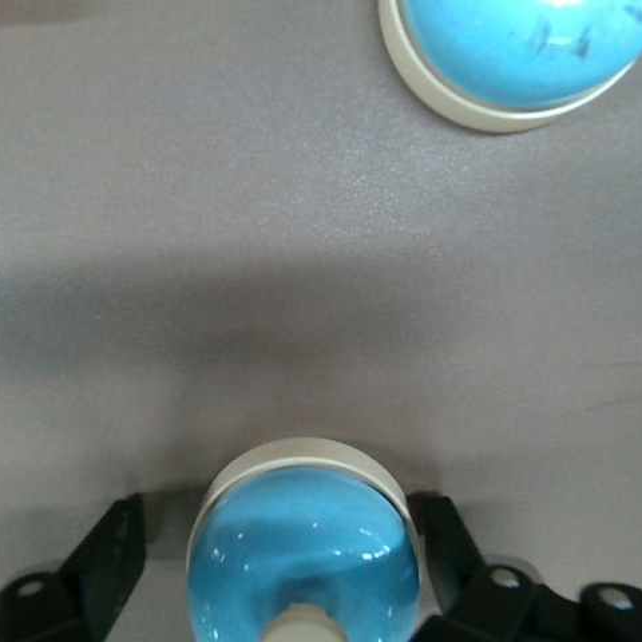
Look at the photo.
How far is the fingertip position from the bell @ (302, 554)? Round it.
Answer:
roughly 5 cm
